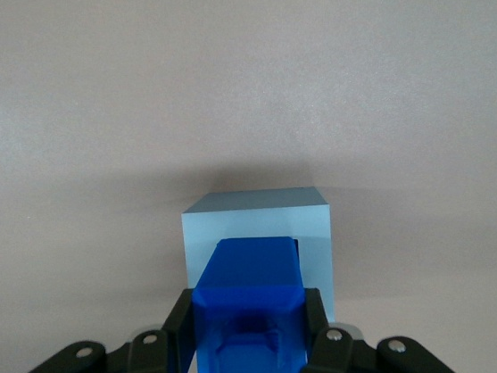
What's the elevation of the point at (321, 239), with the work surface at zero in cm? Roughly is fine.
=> Roughly 8 cm
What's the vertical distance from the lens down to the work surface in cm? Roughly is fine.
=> Roughly 28 cm
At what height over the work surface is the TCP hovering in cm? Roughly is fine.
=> Roughly 14 cm
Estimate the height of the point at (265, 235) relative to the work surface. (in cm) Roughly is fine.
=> Roughly 8 cm
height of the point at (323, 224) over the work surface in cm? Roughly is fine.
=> Roughly 8 cm
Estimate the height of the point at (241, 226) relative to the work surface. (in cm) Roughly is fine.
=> Roughly 8 cm
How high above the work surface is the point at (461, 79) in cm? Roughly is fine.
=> Roughly 0 cm
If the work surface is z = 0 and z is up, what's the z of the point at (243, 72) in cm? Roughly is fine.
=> Roughly 0 cm
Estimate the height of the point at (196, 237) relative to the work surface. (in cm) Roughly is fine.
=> Roughly 8 cm
